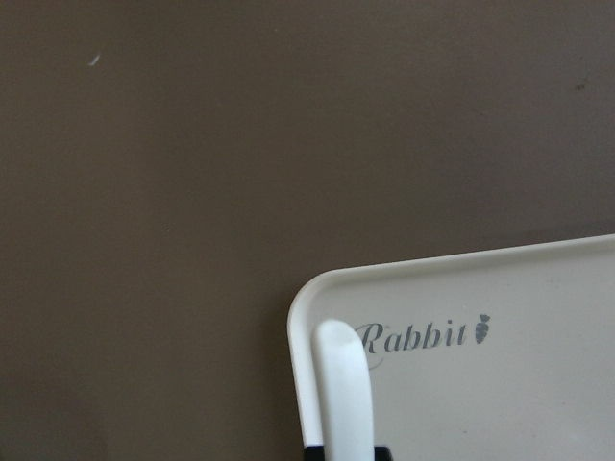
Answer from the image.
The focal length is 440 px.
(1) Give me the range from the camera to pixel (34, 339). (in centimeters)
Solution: 30.5cm
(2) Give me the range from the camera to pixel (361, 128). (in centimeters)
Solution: 27.0cm
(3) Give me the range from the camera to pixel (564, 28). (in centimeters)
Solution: 25.2cm
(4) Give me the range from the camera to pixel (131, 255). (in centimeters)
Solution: 29.4cm
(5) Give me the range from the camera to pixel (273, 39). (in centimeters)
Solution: 27.9cm
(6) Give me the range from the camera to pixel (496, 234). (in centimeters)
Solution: 25.8cm
